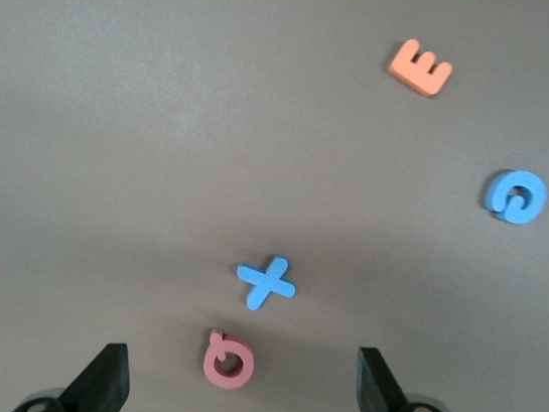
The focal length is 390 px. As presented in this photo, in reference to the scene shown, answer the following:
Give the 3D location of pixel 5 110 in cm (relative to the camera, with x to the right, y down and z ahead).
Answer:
(-16.3, -5.8, 23.4)

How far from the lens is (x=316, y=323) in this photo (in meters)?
0.250

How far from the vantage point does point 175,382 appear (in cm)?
25.2

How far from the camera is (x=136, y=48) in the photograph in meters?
0.232

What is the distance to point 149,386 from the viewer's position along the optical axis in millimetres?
252

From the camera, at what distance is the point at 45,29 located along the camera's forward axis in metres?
0.230

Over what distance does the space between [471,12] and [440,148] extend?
0.081 m

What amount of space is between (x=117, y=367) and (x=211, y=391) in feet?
0.440

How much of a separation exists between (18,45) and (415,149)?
24.6 cm

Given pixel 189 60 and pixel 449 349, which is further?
pixel 449 349

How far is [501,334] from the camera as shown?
25.3 centimetres

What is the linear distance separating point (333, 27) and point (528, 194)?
15.5cm

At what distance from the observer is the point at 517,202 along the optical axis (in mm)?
237

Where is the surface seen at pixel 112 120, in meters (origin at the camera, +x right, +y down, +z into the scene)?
(-0.098, -0.052, 0.235)

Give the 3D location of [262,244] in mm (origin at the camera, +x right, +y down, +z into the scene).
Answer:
(-8, 24, 245)

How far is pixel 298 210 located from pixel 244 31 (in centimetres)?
11.1

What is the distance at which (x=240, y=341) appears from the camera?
0.806ft

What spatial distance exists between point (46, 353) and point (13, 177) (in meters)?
0.115

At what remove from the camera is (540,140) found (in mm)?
242
